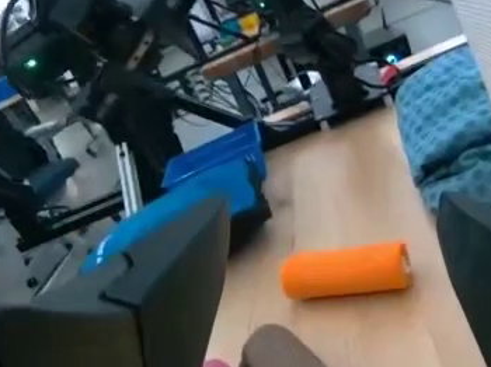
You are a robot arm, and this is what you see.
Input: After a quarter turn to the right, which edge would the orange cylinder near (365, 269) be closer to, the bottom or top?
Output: bottom
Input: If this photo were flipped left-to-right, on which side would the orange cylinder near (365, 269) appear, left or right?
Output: left
